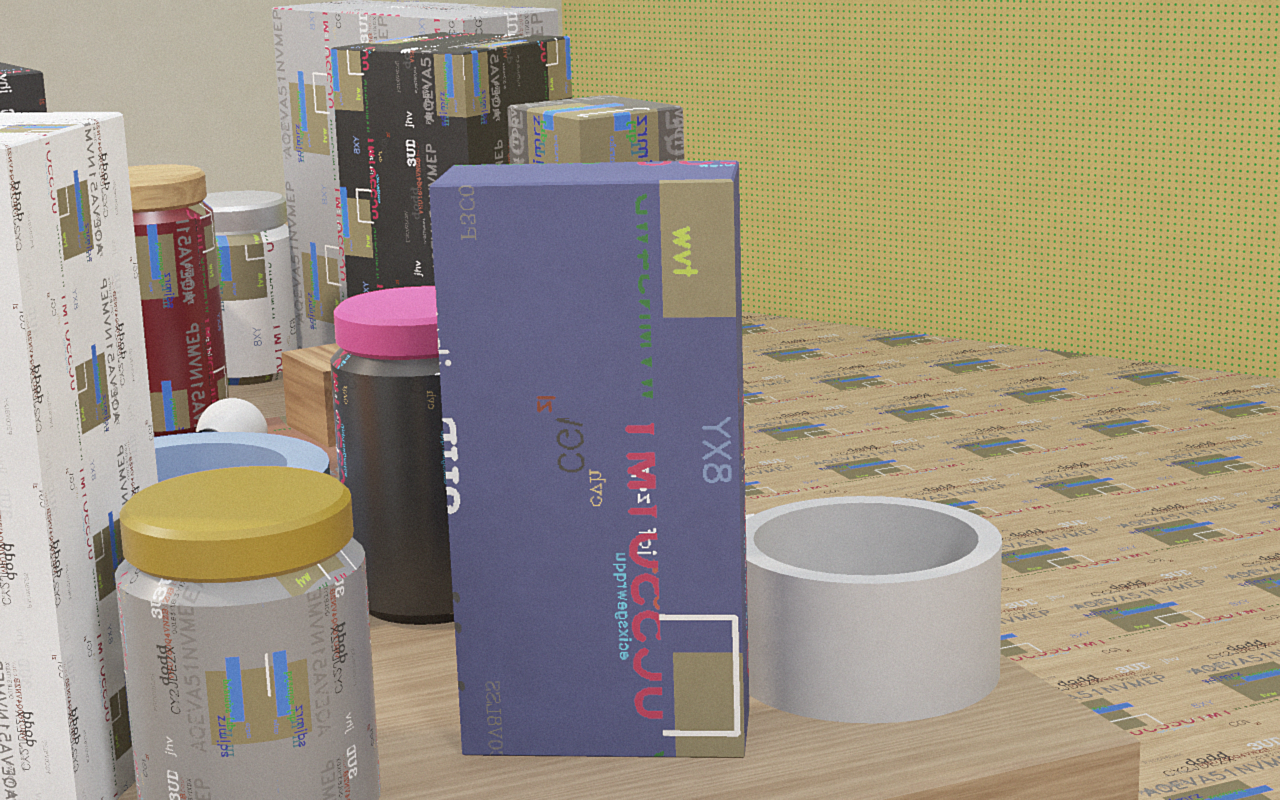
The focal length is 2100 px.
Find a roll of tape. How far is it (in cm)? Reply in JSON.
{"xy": [872, 620], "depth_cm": 67.0}
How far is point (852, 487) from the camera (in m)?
3.40
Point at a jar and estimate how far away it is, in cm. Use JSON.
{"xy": [247, 638], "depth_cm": 57.5}
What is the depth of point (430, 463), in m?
0.76
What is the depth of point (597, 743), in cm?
65.9
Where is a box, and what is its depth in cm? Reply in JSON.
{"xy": [595, 456], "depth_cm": 63.4}
